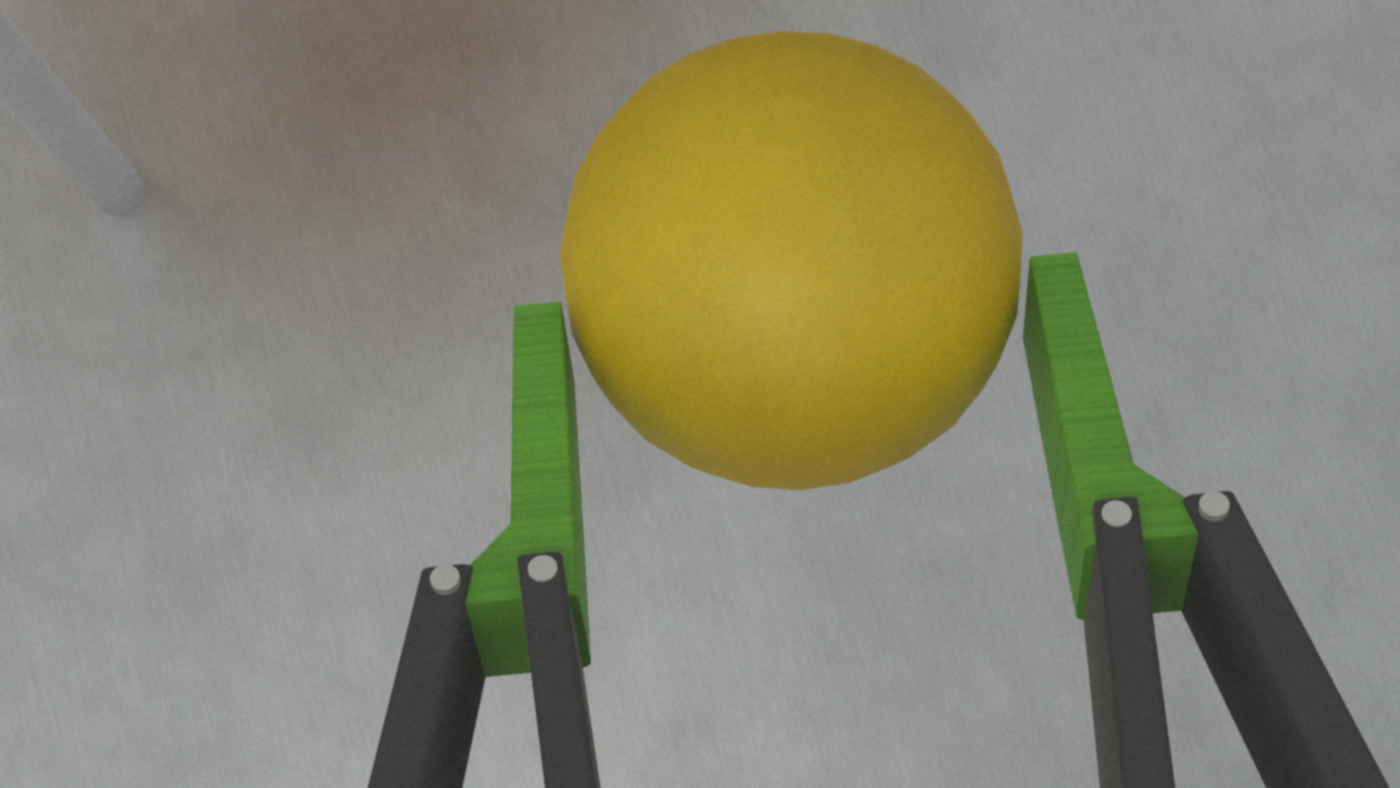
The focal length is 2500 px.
Which is nearer to us in this shot, pixel x=570, y=240 or pixel x=827, y=636?
=> pixel x=570, y=240
Let me know the depth of pixel x=1335, y=486. I need it in m. Digits only.
=> 1.30
Which object has the greater depth, pixel x=215, y=316 or pixel x=1007, y=298?
=> pixel x=215, y=316
Need depth of pixel x=576, y=367 from the camera. I need it in m. Digits only.
=> 1.33
How far does pixel x=1178, y=405 lie from the point of view of this shot? I need it in m. Digits only.
=> 1.32
